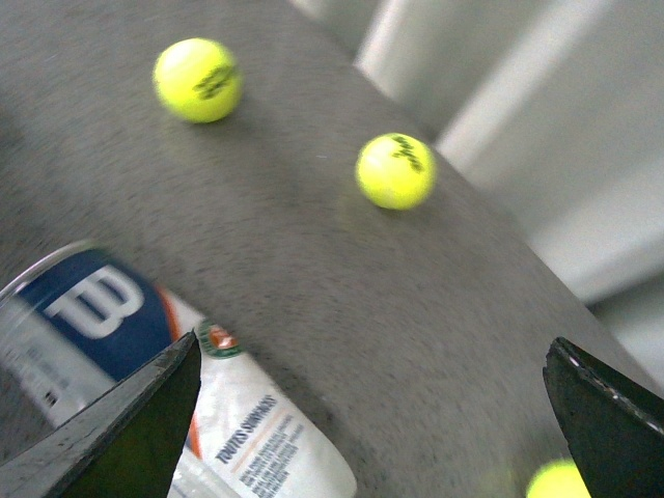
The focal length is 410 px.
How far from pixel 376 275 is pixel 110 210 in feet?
0.73

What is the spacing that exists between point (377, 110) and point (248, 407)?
1.201 feet

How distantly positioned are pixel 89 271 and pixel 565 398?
23.1cm

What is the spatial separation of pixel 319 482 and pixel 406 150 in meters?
0.26

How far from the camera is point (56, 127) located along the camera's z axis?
334 mm

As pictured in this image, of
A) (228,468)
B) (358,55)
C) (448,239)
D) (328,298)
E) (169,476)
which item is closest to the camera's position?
(169,476)

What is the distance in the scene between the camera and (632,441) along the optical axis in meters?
0.07

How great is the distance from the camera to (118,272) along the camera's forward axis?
0.24 meters

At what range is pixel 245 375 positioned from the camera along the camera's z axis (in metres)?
0.24

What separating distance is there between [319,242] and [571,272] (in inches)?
10.97

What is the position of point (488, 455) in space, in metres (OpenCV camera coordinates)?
(0.121, 0.157, 0.318)

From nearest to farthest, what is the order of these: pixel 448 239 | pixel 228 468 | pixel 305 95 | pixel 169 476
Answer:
pixel 169 476 → pixel 228 468 → pixel 448 239 → pixel 305 95

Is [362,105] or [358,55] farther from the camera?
[358,55]

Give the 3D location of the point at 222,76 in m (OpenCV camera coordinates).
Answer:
(-0.091, -0.148, 0.342)

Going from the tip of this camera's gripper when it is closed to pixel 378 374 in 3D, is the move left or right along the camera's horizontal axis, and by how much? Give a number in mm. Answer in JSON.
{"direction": "right", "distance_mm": 28}

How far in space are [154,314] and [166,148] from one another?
0.604ft

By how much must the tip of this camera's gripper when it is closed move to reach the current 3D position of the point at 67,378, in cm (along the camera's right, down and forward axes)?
(-13.7, 3.8, 9.9)

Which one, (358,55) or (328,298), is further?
(358,55)

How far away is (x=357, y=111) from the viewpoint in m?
0.46

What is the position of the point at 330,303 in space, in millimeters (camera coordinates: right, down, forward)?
(-2, 40, 339)

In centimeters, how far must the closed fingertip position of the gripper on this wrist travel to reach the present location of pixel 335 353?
22.6

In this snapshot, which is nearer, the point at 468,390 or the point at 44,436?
the point at 44,436

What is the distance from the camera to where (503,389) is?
1.155 feet

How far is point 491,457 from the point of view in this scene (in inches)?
12.53

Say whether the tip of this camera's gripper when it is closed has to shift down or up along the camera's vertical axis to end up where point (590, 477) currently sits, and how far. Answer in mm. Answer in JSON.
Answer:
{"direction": "down", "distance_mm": 25}

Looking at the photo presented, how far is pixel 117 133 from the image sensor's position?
349 mm

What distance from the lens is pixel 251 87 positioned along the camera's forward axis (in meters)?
0.43
